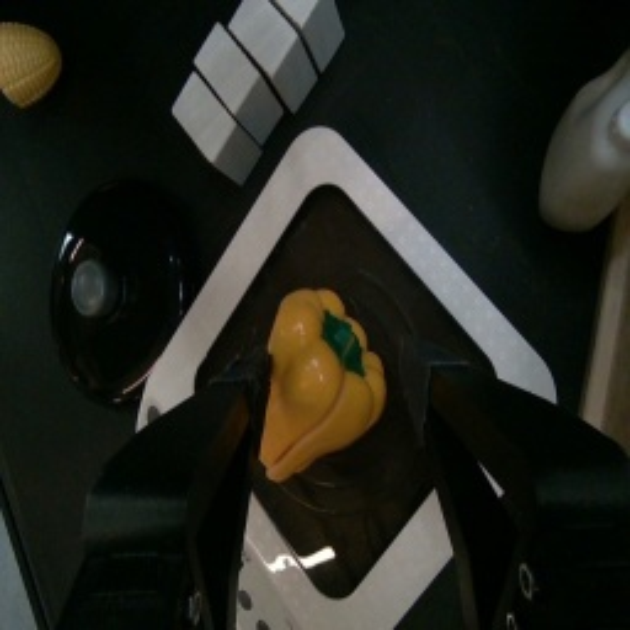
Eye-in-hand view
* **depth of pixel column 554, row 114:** 19.9 cm
